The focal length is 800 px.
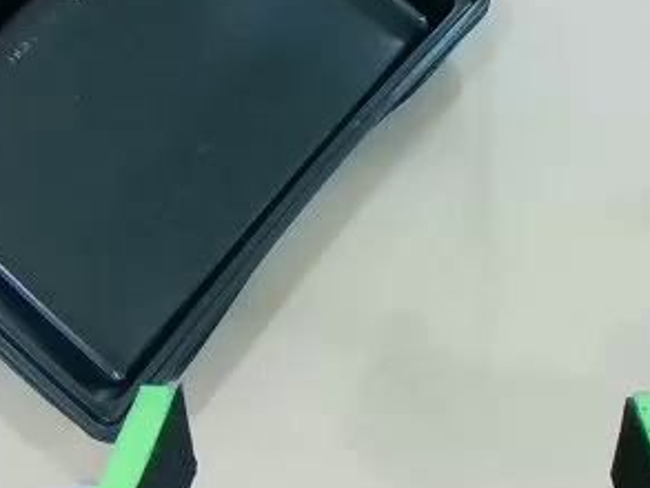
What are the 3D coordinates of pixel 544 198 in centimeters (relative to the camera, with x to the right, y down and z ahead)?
(7.7, -1.6, 27.2)

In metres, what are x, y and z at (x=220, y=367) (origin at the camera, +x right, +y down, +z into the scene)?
(-0.035, 0.041, 0.259)

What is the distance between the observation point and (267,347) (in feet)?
0.855

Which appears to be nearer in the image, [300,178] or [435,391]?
[300,178]

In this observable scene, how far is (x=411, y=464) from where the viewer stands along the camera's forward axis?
0.855 ft

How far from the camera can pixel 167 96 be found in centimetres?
26.4

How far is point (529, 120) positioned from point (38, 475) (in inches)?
8.32

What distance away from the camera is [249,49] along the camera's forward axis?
26.8 cm

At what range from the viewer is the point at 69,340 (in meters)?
0.253

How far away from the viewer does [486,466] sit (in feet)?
0.861

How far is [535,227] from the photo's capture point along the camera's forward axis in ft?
0.887

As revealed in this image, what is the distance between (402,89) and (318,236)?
2.26 inches

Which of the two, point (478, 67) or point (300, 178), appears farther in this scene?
point (478, 67)

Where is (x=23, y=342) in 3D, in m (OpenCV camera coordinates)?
(-0.091, 0.030, 0.227)

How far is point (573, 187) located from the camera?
273 mm

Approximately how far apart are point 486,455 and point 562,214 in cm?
8.9

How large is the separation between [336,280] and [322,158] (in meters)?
0.046

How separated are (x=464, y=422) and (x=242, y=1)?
0.165 metres

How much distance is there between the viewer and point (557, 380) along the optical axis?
266 millimetres

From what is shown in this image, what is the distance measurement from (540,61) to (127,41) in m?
0.148
